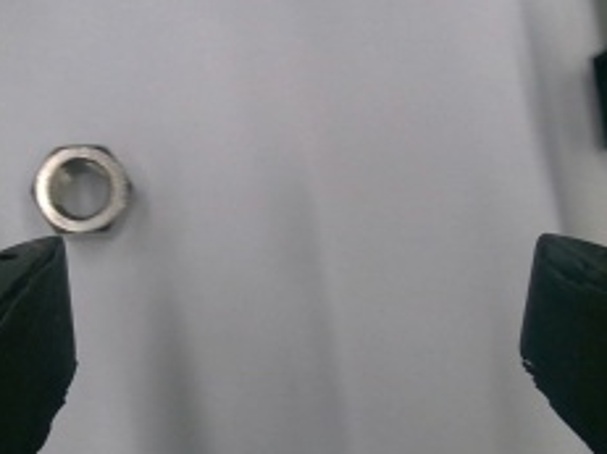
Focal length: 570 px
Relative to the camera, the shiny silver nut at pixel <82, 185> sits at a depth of 14.4 cm.
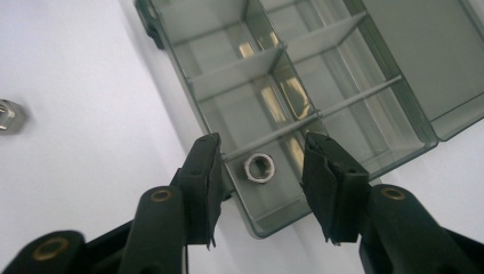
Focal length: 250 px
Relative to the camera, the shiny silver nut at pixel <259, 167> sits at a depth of 17.5 cm.
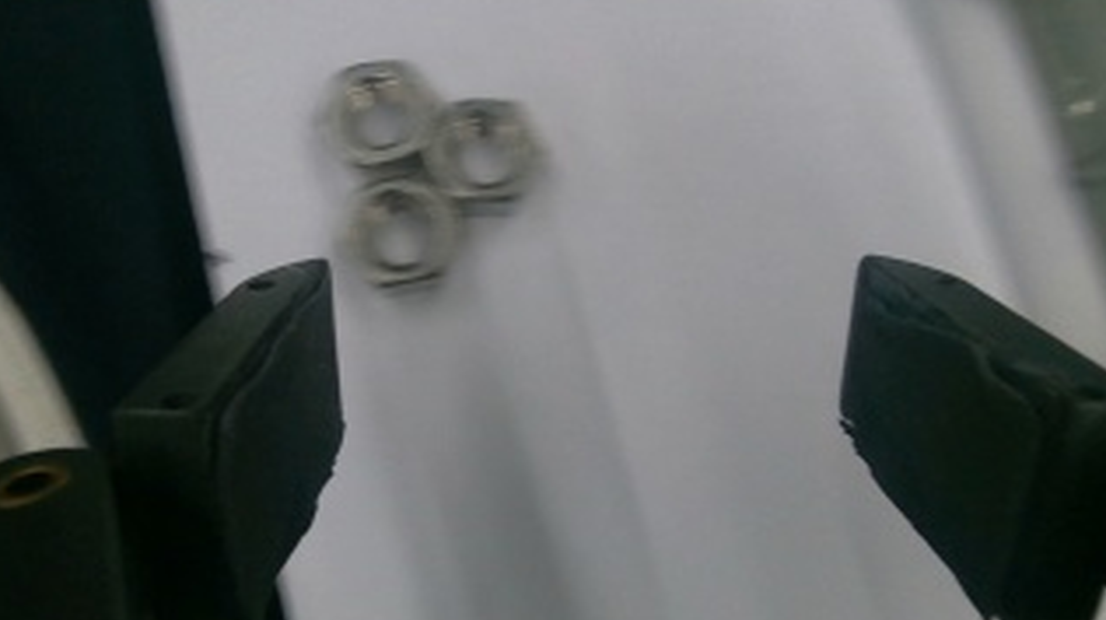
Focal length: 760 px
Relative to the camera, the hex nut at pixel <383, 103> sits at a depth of 15.9 cm.
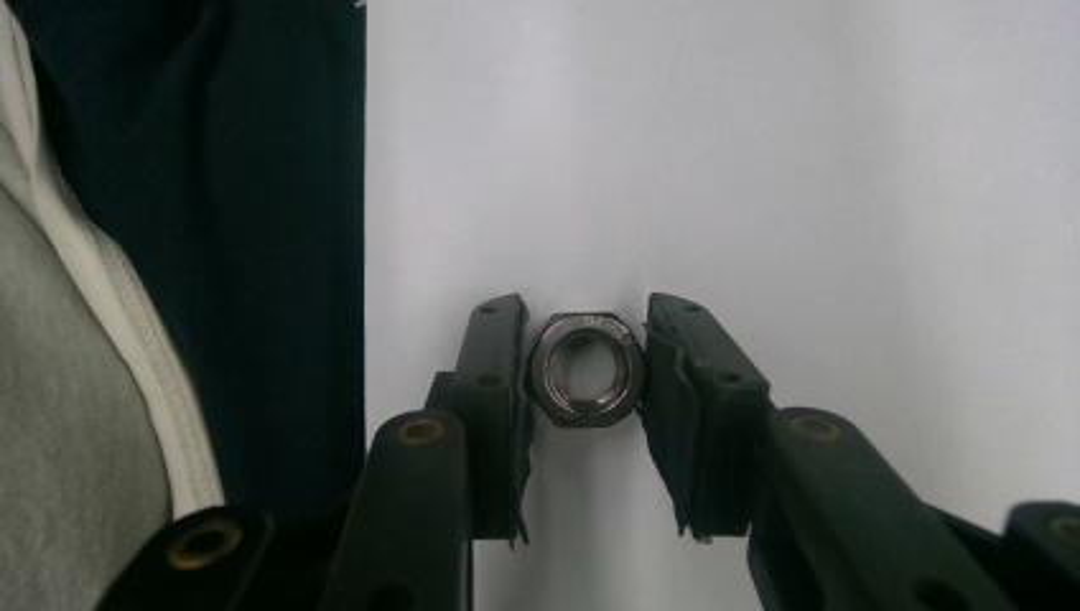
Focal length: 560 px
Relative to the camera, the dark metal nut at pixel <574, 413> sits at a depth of 8.6 cm.
